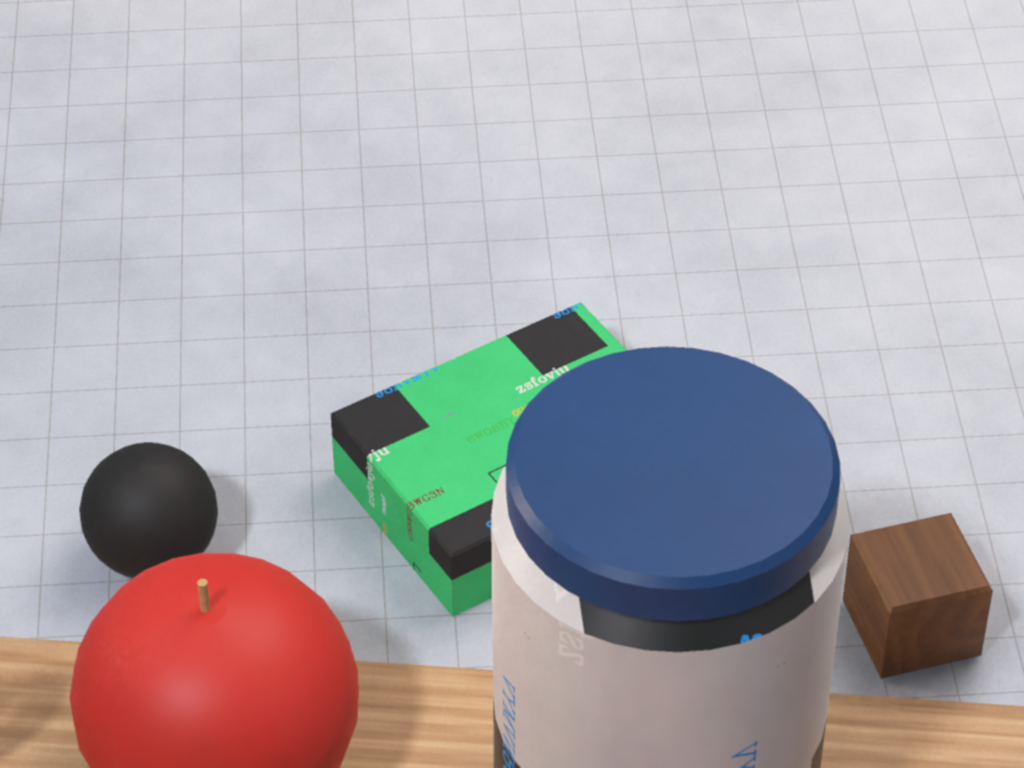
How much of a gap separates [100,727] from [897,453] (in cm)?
27.1

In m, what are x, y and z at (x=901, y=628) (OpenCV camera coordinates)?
(0.108, 0.068, 0.802)

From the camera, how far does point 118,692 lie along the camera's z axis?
737 mm

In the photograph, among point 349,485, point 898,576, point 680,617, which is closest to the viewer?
point 680,617

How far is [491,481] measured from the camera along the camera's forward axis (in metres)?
0.835

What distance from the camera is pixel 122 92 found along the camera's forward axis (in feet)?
3.290

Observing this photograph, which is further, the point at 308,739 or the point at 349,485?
the point at 349,485

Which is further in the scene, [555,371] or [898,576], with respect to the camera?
[555,371]

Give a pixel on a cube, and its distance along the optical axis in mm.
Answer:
(916,595), 799 mm

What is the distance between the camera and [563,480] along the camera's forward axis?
67.6cm

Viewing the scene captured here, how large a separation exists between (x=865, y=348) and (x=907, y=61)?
147 mm

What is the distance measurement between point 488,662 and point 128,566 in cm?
10.6

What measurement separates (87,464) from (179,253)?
0.318ft

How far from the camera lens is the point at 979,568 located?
0.807m

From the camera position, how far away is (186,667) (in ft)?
2.404

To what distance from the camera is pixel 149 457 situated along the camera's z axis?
0.824 meters

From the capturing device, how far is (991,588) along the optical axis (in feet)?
2.633

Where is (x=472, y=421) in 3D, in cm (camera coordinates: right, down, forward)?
(-1.2, 1.1, 85.2)

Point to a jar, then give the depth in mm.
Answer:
(666, 569), 656 mm
